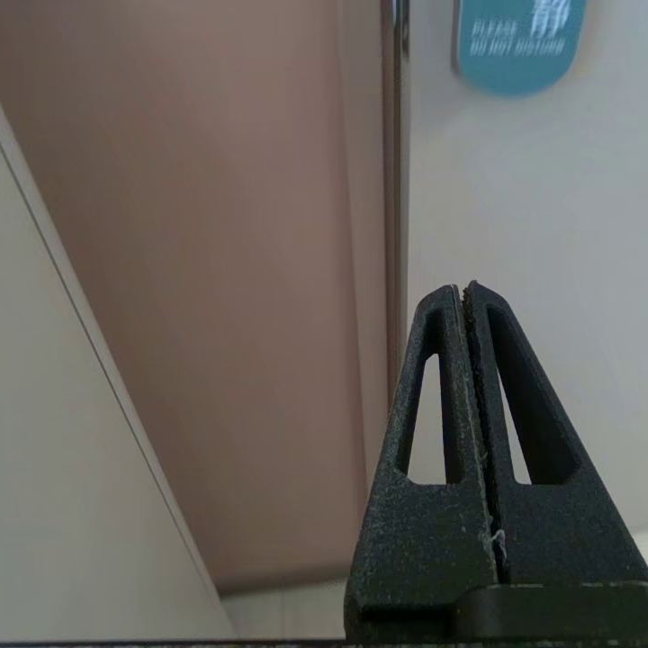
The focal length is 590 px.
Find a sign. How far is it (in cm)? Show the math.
Location: (517, 34)
Endpoints: (456, 48), (577, 48)
Size in the image = 577 - 456 = 121 px
True size ≈ 8.7 cm
Depth = focal length × true size / size in the image = 590 × 8.7 / 121 = 42.4 cm
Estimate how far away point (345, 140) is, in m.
0.53
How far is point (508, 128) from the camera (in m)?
0.50
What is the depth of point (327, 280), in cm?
61.7
